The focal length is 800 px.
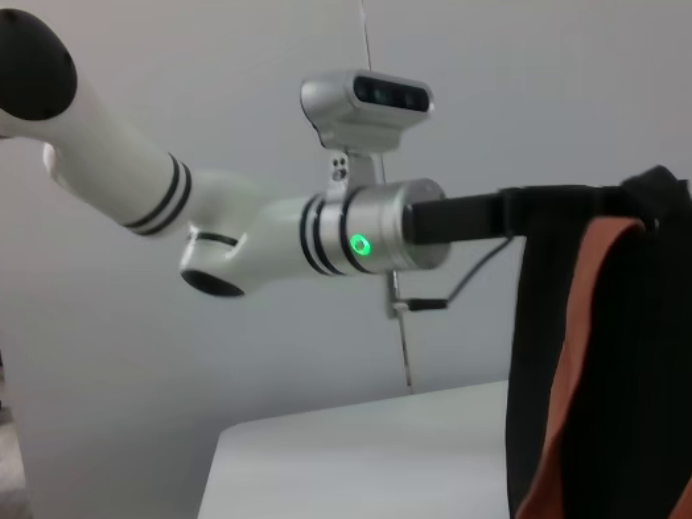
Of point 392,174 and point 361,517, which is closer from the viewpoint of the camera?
point 361,517

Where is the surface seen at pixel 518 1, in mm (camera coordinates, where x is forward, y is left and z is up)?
(823, -177, 264)

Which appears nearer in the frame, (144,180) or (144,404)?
(144,180)

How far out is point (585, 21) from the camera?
32.80 inches

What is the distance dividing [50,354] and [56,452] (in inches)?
3.98

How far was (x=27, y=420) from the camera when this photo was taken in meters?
0.825

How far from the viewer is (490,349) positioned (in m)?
0.859

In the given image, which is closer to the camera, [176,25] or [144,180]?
[144,180]

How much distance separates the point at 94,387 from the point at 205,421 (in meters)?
0.117

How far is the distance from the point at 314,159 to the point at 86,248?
245 mm

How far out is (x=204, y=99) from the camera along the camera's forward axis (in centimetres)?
80.5

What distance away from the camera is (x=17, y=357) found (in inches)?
32.23

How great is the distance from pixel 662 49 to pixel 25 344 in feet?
2.376

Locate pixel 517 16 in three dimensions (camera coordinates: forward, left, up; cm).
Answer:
(82.5, -17.6, 25.0)

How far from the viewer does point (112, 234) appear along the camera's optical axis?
2.665 ft

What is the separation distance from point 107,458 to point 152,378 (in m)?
0.095

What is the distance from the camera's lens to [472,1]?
818mm

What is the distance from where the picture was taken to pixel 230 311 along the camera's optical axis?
2.720 ft

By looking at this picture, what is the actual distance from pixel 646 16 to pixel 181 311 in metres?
0.573

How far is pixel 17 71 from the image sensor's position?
0.441 m

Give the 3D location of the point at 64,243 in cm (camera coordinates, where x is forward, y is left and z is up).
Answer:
(81.0, 28.0, 1.6)
